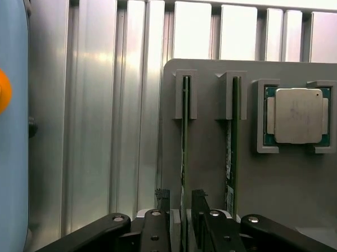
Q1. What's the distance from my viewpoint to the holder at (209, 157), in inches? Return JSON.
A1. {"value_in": 7.1}

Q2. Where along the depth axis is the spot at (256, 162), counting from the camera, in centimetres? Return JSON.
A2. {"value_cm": 18.2}

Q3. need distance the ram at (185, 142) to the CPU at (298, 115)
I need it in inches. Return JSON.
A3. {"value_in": 3.6}

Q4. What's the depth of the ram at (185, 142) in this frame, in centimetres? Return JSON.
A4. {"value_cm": 16.0}

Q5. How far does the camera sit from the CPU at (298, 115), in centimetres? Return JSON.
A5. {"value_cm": 16.9}

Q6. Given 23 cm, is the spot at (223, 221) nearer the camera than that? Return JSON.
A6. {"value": true}

